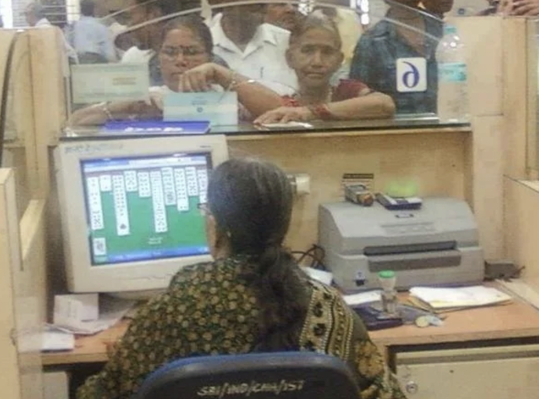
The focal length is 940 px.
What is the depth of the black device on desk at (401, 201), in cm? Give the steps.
Endpoints: (376, 200), (422, 205)
Actual size ~ 12.2 cm
Size in the image = sqrt((422 - 376)**2 + (205 - 200)**2) = 46 px
Distance from the camera = focal length * actual size / size in the image = 940 * 12.2 / 46 = 249.3 cm
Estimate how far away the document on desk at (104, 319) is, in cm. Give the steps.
Endpoints: (50, 325), (134, 302)
Actual size ~ 21.0 cm
Size in the image = sqrt((134 - 50)**2 + (325 - 302)**2) = 87 px
Distance from the camera = focal length * actual size / size in the image = 940 * 21.0 / 87 = 226.9 cm
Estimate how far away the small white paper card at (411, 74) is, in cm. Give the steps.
Endpoints: (411, 57), (411, 92)
Actual size ~ 9.8 cm
Size in the image = 92 - 57 = 35 px
Distance from the camera = focal length * actual size / size in the image = 940 * 9.8 / 35 = 263.2 cm
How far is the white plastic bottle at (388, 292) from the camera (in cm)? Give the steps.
Endpoints: (386, 270), (388, 314)
Actual size ~ 10.8 cm
Size in the image = sqrt((388 - 386)**2 + (314 - 270)**2) = 44 px
Distance from the camera = focal length * actual size / size in the image = 940 * 10.8 / 44 = 230.7 cm
